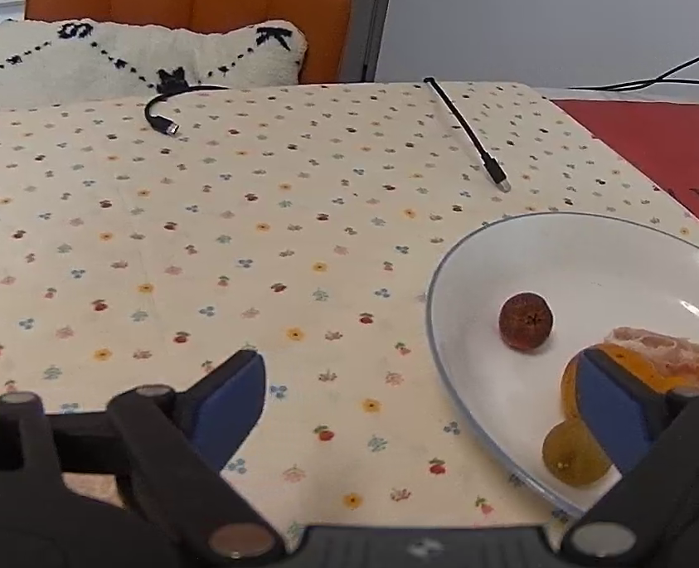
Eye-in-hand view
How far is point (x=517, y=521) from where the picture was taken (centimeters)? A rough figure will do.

The distance from the camera to point (x=517, y=521) is 22 centimeters.

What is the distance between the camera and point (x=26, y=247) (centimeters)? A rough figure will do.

Point (x=26, y=247) sits 30 centimeters from the camera.

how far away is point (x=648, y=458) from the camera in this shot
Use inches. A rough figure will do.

In camera coordinates, point (x=648, y=458) has a depth of 3 inches.

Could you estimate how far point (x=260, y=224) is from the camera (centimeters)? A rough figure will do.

The z-distance from the camera to point (x=260, y=224) is 35 centimeters.

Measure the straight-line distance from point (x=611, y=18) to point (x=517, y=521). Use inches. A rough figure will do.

The distance separating point (x=611, y=18) and point (x=517, y=521) is roughly 42 inches.

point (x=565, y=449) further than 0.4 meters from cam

No

